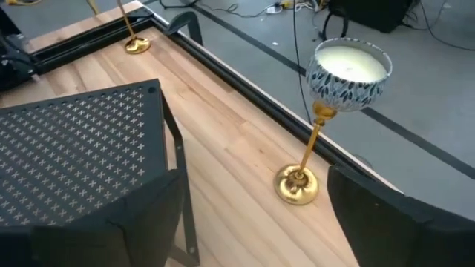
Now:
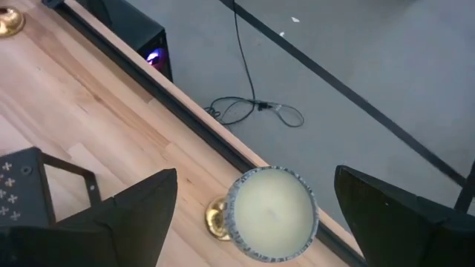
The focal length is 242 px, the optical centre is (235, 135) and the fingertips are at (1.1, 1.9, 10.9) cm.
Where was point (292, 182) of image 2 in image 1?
[364, 55]
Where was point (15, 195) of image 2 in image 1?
[142, 103]
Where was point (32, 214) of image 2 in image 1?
[151, 115]
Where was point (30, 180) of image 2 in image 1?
[153, 95]
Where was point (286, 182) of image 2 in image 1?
[359, 54]
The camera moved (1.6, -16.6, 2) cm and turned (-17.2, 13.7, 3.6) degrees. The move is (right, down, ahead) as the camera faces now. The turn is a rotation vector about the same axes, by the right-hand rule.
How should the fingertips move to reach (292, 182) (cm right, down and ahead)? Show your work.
In image 1: (364, 55)
Lens distortion: small
With the camera's turn undone = (364, 55) rotated by (17.2, -13.7, -3.6) degrees = (303, -32)
Shift in y = -32 - 182 = -214 px
Pixels from centre = -32 - 135 = -167 px
Depth = (focal length · move down - pixels from centre · move ahead) / shift = (242 · (-16.6) - (-167) · 2) / (-214) = (-4017.2 - (-334)) / (-214) = -3683.2 / (-214) = 17.2 cm
Right of the camera = (x - centre x) · depth / focal length = (292 - 235) · 17.2 / 242 = 4.1 cm
Down from the camera = (y - centre y) · depth / focal length = (182 - 135) · 17.2 / 242 = 3.3 cm
Offset = (right, down, depth) - fingertips = (4.1, 3.3, 17.2) - (1.1, 1.9, 10.9) = (3.0, 1.4, 6.3) cm
Between the fingers? no
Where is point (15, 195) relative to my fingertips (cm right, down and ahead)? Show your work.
In image 1: (142, 103)
Lens distortion: small
With the camera's turn undone = (142, 103) rotated by (17.2, -13.7, -3.6) degrees = (48, 22)
Shift in y = 22 - 195 = -173 px
Pixels from centre = 22 - 135 = -113 px
Depth = (focal length · move down - pixels from centre · move ahead) / shift = (242 · (-16.6) - (-113) · 2) / (-173) = (-4017.2 - (-226)) / (-173) = -3791.2 / (-173) = 21.9 cm
Right of the camera ≈ -20.2 cm
Down from the camera ≈ 5.5 cm
Offset = (right, down, depth) - fingertips = (-20.2, 5.5, 21.9) - (1.1, 1.9, 10.9) = (-21.3, 3.6, 11.0) cm
Between the fingers? no
